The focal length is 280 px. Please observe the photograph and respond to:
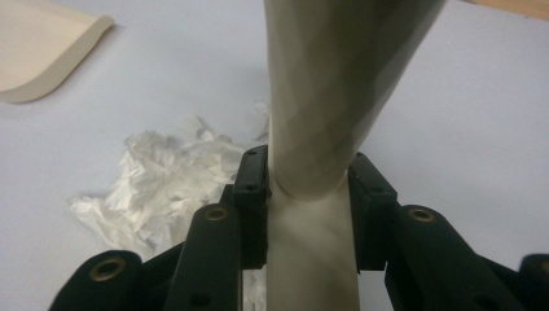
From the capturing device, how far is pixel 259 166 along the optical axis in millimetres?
92

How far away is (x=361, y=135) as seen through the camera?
0.060 metres

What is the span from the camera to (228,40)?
0.783ft

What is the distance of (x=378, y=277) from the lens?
6.31 inches

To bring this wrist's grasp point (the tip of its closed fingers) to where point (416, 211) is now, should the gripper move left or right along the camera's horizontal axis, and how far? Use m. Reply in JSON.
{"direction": "right", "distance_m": 0.028}

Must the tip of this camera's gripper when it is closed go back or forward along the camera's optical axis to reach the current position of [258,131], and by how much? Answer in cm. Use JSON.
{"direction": "forward", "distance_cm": 8.9}

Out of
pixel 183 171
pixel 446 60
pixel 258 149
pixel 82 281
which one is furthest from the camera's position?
pixel 446 60

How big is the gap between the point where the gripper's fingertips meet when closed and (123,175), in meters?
0.100

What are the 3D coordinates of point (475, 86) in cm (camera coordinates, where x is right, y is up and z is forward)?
(15.9, 5.4, 22.0)

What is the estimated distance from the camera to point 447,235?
0.063 metres

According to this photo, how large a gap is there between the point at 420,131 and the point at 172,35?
0.214 metres

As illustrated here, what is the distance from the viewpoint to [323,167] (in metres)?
0.068

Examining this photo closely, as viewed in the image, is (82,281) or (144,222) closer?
(82,281)

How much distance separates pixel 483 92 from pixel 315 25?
0.241m

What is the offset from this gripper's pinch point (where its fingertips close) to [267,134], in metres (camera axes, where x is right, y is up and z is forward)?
(-0.014, 0.022, 0.089)

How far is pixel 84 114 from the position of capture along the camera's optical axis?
8.16 inches

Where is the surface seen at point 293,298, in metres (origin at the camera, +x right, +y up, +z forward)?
(0.005, -0.036, 0.071)

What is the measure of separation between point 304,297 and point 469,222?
0.154 m

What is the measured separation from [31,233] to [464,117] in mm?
302

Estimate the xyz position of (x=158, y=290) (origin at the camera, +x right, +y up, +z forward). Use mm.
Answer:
(-26, -30, 62)

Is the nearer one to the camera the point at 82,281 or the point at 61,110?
the point at 82,281

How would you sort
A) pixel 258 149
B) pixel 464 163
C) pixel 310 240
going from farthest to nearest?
pixel 464 163 → pixel 258 149 → pixel 310 240

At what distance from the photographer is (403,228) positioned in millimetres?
67

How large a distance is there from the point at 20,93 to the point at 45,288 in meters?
0.139

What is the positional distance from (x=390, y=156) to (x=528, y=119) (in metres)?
0.113

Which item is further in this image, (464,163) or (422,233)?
(464,163)

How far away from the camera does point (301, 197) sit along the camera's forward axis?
84 mm
